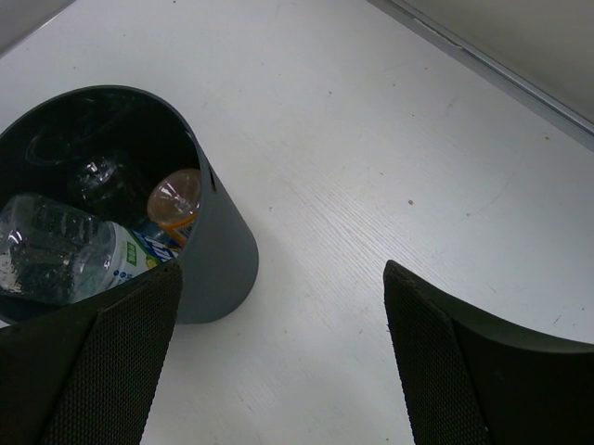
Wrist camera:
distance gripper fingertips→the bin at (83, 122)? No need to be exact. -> 27 centimetres
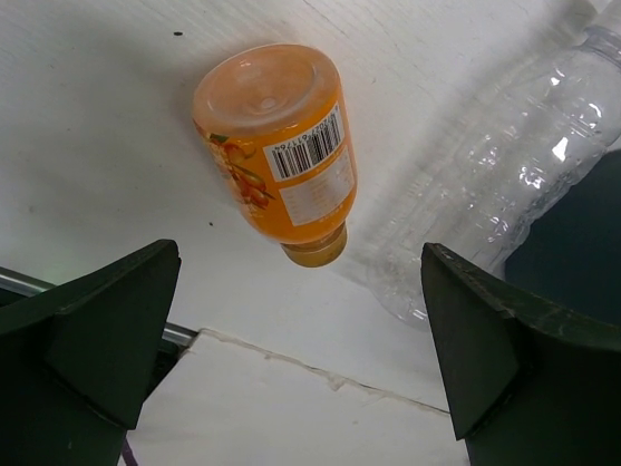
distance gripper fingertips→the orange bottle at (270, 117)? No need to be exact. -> 5 centimetres
